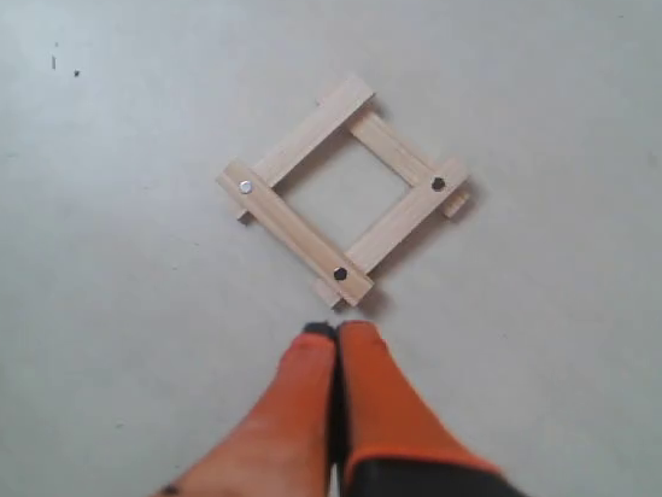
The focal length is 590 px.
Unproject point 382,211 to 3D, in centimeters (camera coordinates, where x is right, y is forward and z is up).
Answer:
(3.0, 34.0, 2.1)

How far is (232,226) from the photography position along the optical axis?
0.346 metres

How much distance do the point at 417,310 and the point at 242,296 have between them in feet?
0.324

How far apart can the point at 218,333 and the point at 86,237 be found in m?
0.097

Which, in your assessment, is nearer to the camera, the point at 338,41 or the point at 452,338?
the point at 452,338

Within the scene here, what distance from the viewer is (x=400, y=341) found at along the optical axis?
1.083ft

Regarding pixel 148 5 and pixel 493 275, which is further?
pixel 148 5

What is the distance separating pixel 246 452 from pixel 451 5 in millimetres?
336

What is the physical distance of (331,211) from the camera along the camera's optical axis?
0.342 meters

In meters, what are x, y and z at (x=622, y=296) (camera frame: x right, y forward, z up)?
(0.158, 0.323, -0.025)

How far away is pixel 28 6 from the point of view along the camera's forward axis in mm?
372

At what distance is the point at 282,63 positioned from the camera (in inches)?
13.96

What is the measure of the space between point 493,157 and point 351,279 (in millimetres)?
108

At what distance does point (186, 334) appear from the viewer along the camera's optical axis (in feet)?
1.117

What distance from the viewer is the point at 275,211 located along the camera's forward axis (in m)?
0.333

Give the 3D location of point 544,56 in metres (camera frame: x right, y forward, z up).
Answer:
(0.126, 0.343, 0.113)

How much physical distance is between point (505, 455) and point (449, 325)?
7.1 cm

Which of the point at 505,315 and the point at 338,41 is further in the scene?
the point at 338,41

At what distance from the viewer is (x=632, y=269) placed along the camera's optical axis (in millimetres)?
325

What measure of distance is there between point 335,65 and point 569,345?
207 millimetres

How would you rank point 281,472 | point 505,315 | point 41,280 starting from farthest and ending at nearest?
point 41,280 → point 505,315 → point 281,472

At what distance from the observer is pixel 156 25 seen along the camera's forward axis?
14.31 inches

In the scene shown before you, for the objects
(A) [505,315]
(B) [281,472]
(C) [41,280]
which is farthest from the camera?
(C) [41,280]
